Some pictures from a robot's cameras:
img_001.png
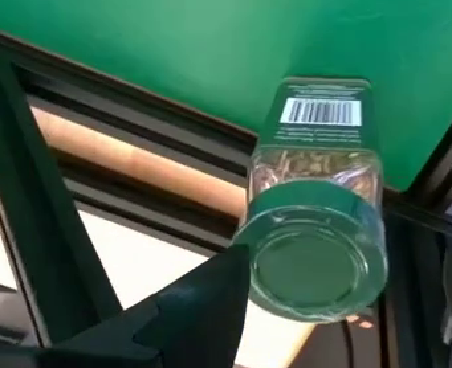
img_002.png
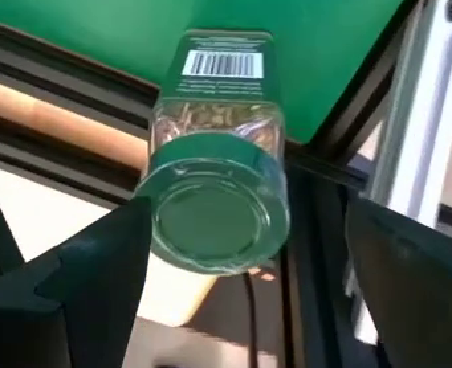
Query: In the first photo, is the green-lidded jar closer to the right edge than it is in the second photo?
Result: yes
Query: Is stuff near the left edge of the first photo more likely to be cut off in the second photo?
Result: yes
